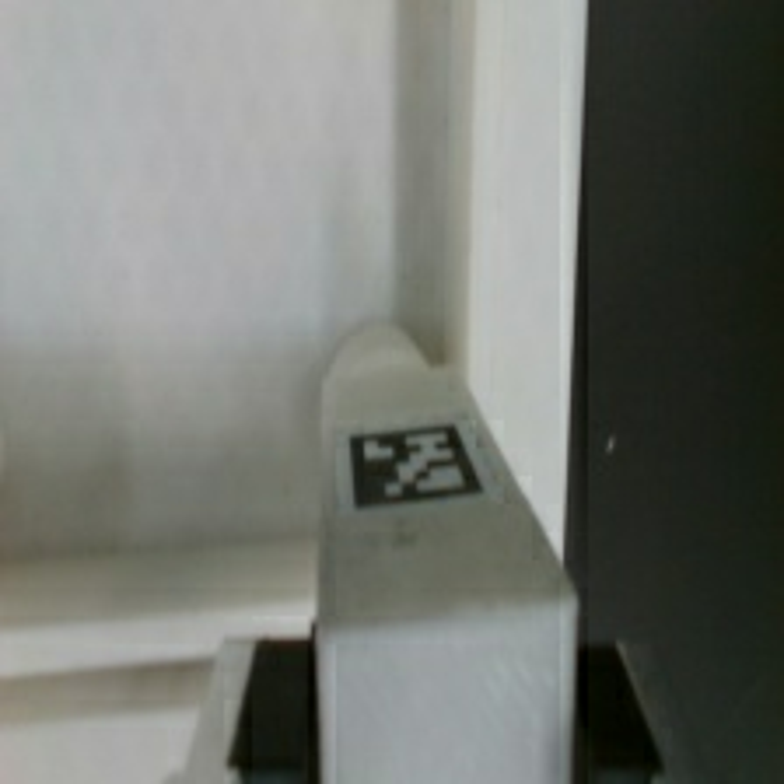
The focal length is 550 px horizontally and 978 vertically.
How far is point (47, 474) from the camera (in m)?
0.145
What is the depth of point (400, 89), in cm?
14.9
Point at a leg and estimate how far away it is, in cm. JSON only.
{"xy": [435, 526], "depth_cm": 7.0}
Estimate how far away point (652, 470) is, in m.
0.177
